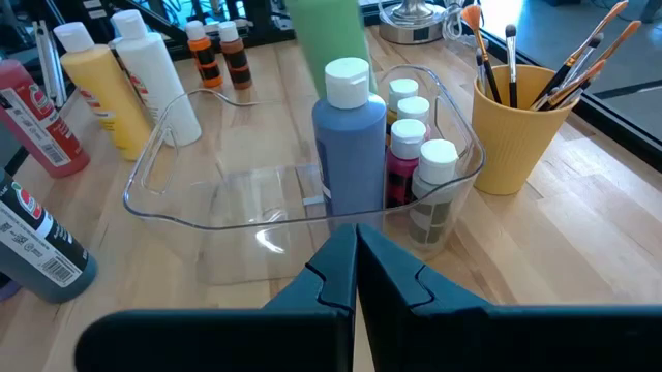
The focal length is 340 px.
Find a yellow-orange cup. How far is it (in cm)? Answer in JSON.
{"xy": [515, 130], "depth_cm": 27.3}
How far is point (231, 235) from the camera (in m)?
0.242
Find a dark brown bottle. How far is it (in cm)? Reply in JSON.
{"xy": [233, 51], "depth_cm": 51.5}
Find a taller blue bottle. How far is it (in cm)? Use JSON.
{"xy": [348, 113], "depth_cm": 21.2}
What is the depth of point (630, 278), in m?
0.265
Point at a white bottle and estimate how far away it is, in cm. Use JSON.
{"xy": [141, 45], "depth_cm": 35.7}
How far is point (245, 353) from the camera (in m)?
0.036
